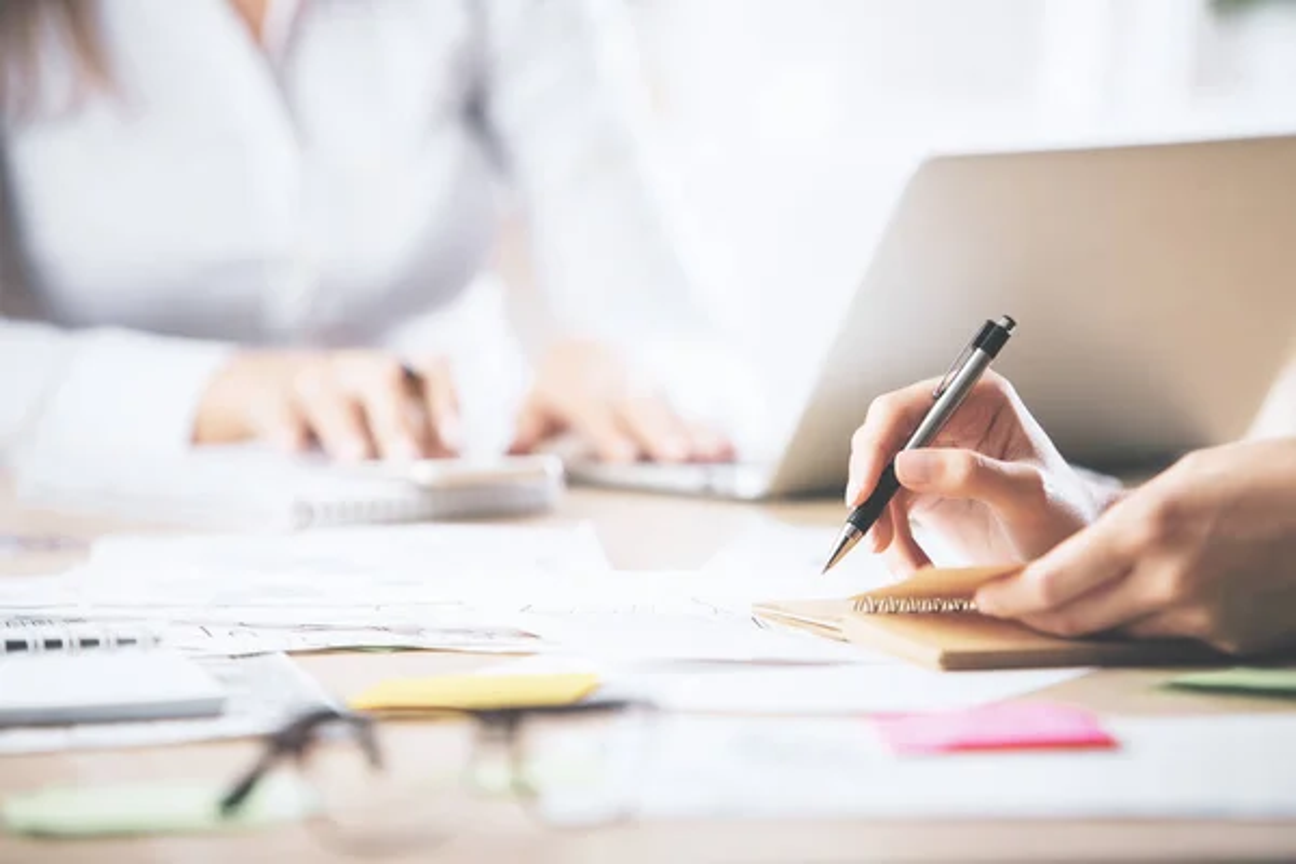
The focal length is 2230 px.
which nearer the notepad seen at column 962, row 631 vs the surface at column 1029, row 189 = notepad seen at column 962, row 631
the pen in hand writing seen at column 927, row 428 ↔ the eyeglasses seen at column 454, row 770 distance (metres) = 0.272
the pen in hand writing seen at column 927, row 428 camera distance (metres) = 0.892
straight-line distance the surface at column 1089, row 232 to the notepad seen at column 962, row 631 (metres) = 0.354
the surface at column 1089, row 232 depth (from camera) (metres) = 1.135
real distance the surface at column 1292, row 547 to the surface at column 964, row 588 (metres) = 0.123
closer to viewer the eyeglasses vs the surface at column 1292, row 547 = eyeglasses
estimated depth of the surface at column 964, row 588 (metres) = 0.861
